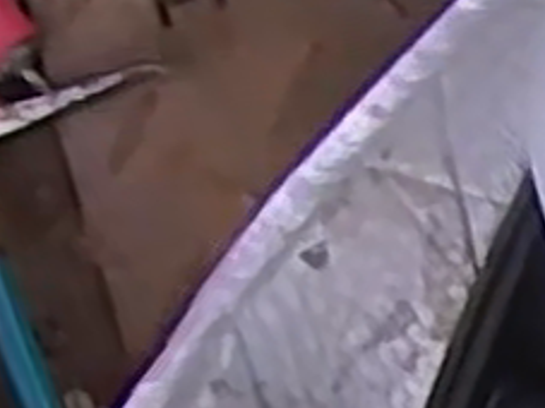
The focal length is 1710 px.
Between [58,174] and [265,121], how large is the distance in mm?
57

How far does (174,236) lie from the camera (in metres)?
0.452

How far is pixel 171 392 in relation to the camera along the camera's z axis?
44.5cm

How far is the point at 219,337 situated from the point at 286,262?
29 mm

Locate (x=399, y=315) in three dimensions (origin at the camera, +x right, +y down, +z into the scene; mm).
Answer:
(31, 27, 419)

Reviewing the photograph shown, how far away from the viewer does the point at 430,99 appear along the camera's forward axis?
1.376ft

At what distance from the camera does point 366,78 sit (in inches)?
17.28

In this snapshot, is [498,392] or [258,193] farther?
[258,193]

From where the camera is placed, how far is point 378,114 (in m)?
0.429

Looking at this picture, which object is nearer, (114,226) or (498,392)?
(498,392)

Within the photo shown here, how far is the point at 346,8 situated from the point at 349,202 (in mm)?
50

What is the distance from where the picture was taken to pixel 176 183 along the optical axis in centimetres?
44.6

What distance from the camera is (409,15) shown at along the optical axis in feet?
1.428

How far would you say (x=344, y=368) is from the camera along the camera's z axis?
0.430 meters

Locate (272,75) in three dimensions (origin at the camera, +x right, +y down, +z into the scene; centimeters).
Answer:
(0.0, -3.3, 43.8)

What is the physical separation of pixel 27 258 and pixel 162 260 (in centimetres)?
3.5

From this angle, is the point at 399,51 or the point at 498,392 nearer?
the point at 498,392

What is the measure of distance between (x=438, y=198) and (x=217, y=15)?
7.5 centimetres

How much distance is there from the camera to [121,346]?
0.463 m

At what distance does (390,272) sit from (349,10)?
0.224 feet

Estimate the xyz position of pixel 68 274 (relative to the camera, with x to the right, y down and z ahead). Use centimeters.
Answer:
(-5.4, 1.9, 45.9)
